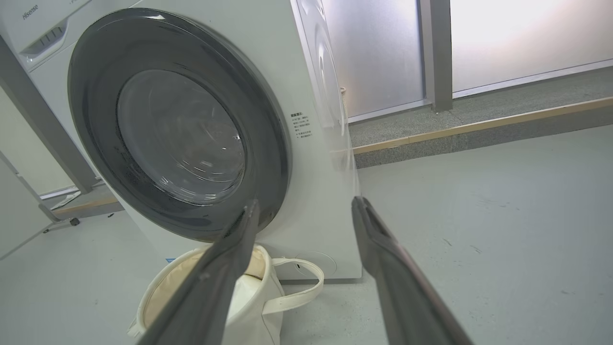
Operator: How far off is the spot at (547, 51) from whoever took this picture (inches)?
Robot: Around 39.4 inches
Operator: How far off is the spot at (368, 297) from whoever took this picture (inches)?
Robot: Around 23.3 inches
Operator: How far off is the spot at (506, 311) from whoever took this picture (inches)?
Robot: Around 18.6 inches
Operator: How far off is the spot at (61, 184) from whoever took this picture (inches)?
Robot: Around 77.2 inches
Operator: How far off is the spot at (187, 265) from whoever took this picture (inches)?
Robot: Around 24.4 inches
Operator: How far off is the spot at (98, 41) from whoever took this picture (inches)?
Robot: Around 15.1 inches
